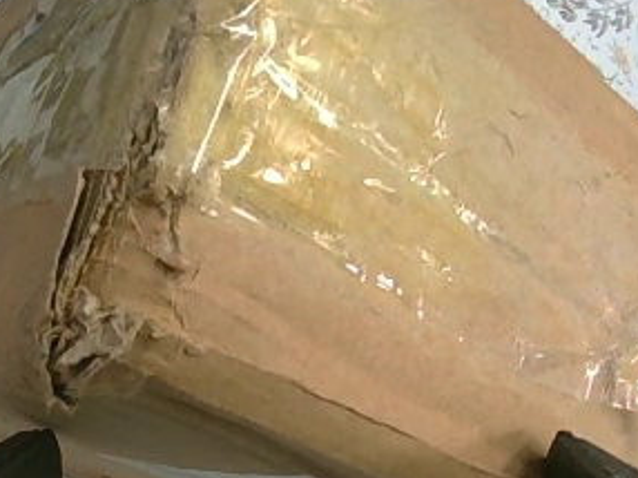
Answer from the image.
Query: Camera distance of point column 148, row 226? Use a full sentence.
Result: The camera sees point column 148, row 226 at a depth of 10.0 cm.
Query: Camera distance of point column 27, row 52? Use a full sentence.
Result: The camera sees point column 27, row 52 at a depth of 16.1 cm.
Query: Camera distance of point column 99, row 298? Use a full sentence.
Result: The camera sees point column 99, row 298 at a depth of 9.7 cm.
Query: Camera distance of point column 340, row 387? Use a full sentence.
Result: The camera sees point column 340, row 387 at a depth of 11.5 cm.
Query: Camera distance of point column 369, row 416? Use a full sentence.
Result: The camera sees point column 369, row 416 at a depth of 11.8 cm.
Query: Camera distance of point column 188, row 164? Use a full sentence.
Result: The camera sees point column 188, row 164 at a depth of 10.5 cm.
